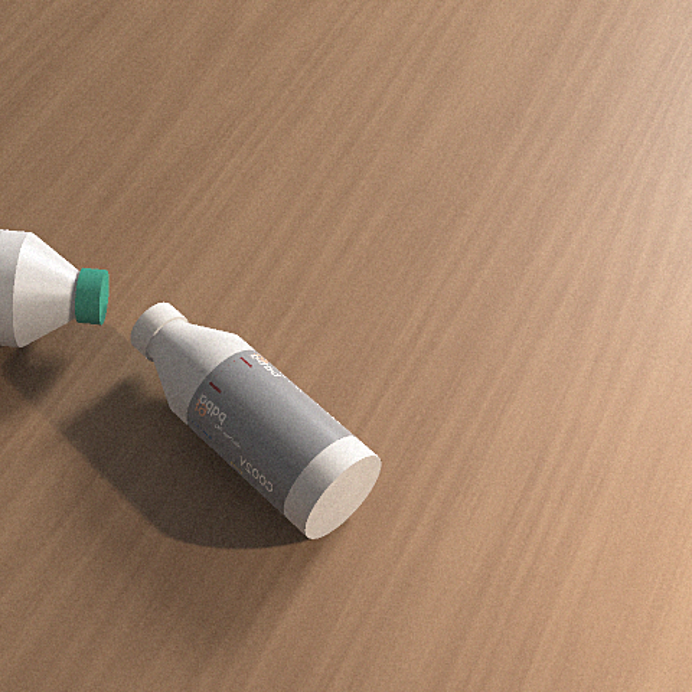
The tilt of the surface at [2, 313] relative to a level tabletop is 66 degrees.
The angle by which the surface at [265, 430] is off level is 30 degrees.
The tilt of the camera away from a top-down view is 40 degrees.
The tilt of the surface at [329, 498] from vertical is 1 degree.
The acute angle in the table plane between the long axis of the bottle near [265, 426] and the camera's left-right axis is 45 degrees.
